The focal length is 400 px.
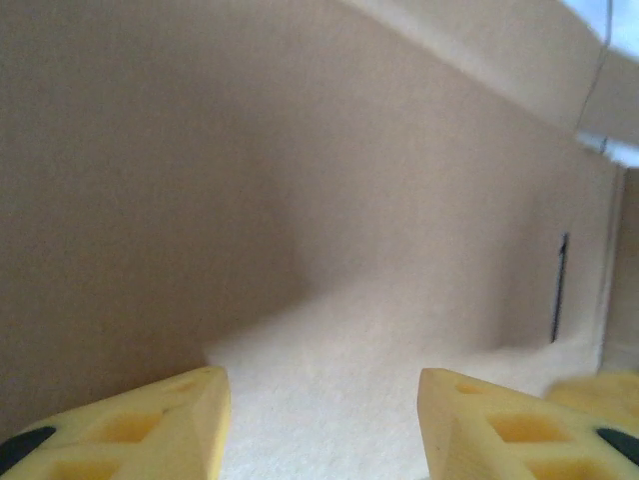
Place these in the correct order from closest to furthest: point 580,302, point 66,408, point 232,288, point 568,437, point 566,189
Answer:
point 568,437, point 66,408, point 232,288, point 566,189, point 580,302

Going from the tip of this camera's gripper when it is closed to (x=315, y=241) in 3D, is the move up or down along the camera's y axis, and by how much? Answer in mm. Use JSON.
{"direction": "up", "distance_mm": 34}

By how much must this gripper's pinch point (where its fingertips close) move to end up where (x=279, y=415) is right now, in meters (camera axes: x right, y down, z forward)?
(-0.012, 0.016, 0.019)

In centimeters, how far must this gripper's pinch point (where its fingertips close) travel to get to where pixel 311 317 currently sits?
2.7

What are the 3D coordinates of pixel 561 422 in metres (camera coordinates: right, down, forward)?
(0.041, 0.030, 0.066)

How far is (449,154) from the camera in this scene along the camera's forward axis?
0.492ft

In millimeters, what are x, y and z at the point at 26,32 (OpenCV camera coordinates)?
(-55, -40, 75)

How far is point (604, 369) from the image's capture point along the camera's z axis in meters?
0.25

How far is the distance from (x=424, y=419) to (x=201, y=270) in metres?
0.06

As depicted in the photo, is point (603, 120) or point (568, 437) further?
point (603, 120)

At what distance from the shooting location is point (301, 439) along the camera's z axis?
11.8 cm

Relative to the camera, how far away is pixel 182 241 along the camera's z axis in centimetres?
9.4

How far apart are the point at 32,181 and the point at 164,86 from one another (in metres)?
0.03

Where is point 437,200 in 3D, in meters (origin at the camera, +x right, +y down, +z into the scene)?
(0.045, -0.016, 0.147)

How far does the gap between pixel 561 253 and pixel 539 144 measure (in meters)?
0.06

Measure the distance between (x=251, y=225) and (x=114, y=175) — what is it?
3.4 centimetres

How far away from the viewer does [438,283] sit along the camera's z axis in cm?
15.1

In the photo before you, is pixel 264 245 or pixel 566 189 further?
pixel 566 189

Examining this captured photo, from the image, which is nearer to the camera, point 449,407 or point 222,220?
point 449,407

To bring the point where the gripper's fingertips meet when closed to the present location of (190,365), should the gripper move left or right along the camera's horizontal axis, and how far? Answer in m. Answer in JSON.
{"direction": "left", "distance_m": 0.033}

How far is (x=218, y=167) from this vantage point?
0.10 metres

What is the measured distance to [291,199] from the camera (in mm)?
111

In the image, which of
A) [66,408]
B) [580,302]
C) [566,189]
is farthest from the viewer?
[580,302]

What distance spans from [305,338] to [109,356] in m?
0.05

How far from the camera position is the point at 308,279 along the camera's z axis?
0.12m

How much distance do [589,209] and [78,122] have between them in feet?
0.83

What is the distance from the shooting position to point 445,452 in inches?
3.01
